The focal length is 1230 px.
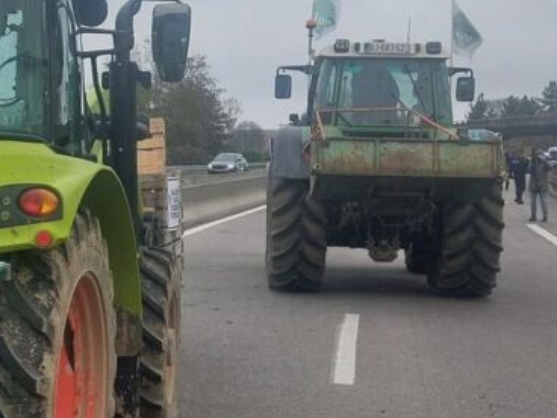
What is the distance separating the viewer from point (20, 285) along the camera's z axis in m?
4.06

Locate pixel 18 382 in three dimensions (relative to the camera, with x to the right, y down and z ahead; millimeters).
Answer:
(-825, 552, 3846)

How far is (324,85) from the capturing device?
50.2 feet

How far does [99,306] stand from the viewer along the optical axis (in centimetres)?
488

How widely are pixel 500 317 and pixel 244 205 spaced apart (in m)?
23.8

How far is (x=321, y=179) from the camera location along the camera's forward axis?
13039 mm

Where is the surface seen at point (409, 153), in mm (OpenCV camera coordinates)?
(1323, -561, 12652)

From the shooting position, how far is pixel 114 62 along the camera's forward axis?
629cm

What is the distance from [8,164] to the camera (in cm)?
446

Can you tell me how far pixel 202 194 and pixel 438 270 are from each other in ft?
51.6

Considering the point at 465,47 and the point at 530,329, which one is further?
the point at 465,47

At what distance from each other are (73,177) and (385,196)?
29.9 ft

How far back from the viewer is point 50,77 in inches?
205

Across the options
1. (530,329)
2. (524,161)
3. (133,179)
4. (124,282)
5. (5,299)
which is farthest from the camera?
(524,161)

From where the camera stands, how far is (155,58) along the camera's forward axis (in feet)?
20.2

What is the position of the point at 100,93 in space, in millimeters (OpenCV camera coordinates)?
(-962, -628, 6591)

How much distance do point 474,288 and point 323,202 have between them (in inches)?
76.3

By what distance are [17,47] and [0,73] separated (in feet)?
0.45

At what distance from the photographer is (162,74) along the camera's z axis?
21.1 feet

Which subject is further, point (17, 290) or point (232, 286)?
point (232, 286)

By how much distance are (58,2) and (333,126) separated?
968 centimetres

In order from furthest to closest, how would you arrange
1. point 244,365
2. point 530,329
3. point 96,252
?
point 530,329 > point 244,365 > point 96,252
